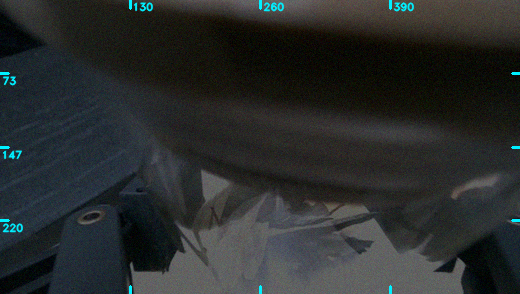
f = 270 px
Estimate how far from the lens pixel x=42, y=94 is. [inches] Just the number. 7.2
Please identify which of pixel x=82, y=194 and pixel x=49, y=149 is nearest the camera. pixel x=82, y=194
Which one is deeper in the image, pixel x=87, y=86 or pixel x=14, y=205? pixel x=87, y=86
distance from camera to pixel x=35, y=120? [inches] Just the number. 6.4
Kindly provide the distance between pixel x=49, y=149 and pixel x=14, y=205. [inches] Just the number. 1.4
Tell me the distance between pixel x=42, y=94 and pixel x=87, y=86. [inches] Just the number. 1.2
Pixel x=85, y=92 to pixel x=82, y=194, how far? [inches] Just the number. 3.7
